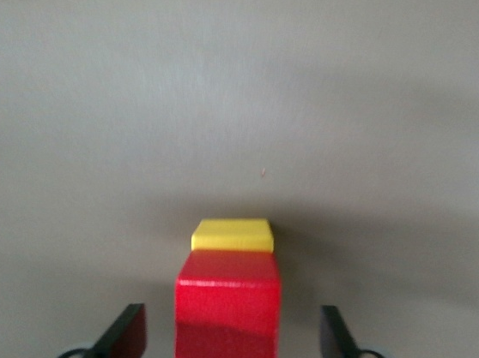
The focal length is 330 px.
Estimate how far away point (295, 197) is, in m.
0.25
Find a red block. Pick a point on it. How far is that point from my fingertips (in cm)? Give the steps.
Where the fingertips would meet: pixel (233, 315), depth: about 16.4 cm
Red block: pixel (227, 289), depth: about 15.1 cm
Forward = object depth - fingertip depth = 15.1 - 16.4 = -1.3 cm
Right of the fingertips: about -0.2 cm
Down from the fingertips: about -1.7 cm
Distance = sqrt(forward^2 + right^2 + down^2) = sqrt((-1.3)^2 + (-0.2)^2 + (-1.7)^2) = 2.1 cm
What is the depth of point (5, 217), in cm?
24.2
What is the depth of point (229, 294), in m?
0.15
